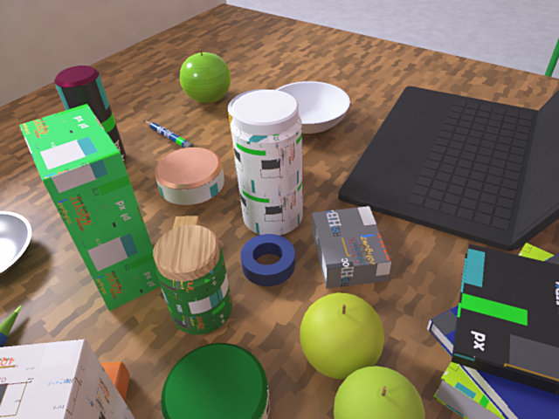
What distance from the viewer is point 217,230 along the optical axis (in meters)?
0.536

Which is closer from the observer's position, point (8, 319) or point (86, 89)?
point (8, 319)

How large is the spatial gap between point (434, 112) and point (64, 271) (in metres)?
0.551

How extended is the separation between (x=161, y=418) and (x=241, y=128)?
26.5 cm

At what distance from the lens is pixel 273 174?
18.00 inches

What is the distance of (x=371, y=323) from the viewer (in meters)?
0.367

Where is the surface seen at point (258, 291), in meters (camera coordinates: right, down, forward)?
(-0.021, 0.085, 0.468)

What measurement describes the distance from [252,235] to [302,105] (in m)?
0.286

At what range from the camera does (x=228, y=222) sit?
0.546 m

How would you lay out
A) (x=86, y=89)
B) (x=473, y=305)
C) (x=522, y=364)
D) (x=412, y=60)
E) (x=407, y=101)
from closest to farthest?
1. (x=522, y=364)
2. (x=473, y=305)
3. (x=86, y=89)
4. (x=407, y=101)
5. (x=412, y=60)

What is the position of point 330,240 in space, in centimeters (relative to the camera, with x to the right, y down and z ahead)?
(5.3, 3.2, 47.4)

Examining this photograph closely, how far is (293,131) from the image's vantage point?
0.440 m

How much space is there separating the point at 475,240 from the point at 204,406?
0.337 metres

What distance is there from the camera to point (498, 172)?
1.882ft

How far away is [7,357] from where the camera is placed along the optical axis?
0.939 feet

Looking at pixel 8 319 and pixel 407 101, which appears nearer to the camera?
pixel 8 319

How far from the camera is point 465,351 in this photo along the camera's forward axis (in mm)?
343
